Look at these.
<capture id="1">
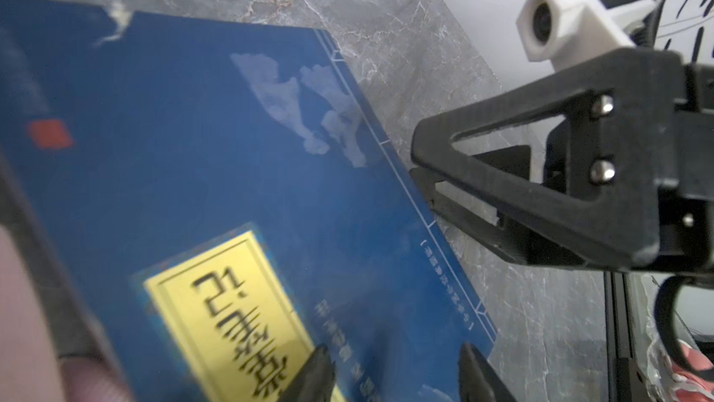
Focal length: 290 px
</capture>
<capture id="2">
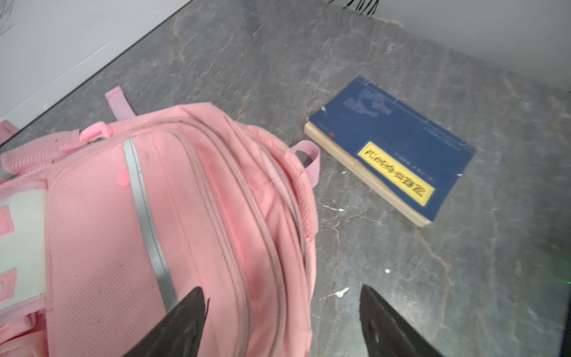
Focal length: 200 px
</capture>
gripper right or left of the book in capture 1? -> Right.
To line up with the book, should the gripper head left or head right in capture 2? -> Right.
